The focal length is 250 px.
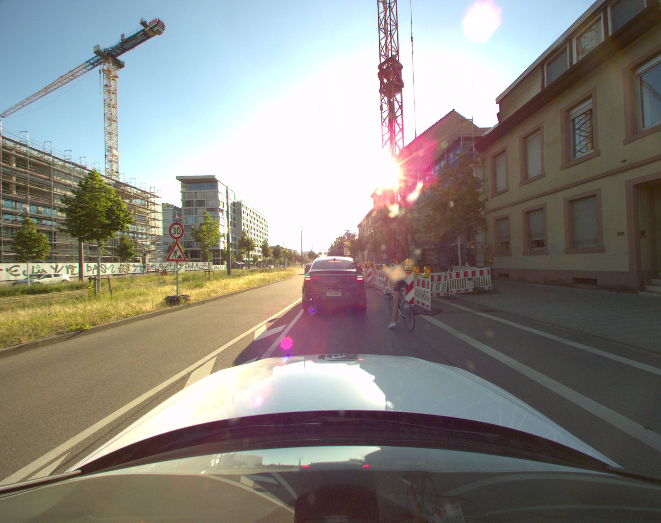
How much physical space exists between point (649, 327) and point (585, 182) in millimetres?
7120

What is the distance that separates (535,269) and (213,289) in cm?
1603

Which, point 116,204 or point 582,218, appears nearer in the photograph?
point 582,218

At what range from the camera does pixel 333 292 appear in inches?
278

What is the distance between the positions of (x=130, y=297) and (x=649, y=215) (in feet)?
64.0

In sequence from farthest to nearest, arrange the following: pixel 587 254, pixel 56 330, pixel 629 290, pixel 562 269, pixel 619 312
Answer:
1. pixel 562 269
2. pixel 587 254
3. pixel 629 290
4. pixel 619 312
5. pixel 56 330

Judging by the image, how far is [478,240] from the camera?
16.6 m

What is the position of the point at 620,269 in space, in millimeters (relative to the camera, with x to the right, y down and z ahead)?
(9920, 309, 8590)

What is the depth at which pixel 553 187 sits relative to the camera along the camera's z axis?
11010mm

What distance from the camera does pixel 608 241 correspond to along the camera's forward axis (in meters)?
8.96

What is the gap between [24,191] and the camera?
4148 cm

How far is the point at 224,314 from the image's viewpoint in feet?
24.2

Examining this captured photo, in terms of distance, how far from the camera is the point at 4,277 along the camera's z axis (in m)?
29.5

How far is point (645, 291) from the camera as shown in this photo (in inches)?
312

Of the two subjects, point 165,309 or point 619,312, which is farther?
point 165,309

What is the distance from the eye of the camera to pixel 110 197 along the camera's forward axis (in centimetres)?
1087

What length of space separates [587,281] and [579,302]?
11.0 feet

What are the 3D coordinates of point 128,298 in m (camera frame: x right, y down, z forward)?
(-9.04, 1.64, 10.83)

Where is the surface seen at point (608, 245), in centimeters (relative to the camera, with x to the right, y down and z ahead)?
(987, -51, 892)

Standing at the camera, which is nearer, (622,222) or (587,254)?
(622,222)

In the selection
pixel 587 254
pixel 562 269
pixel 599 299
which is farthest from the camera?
pixel 562 269

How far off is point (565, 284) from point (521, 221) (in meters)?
3.83

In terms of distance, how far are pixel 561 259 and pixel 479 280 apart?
3.50 meters
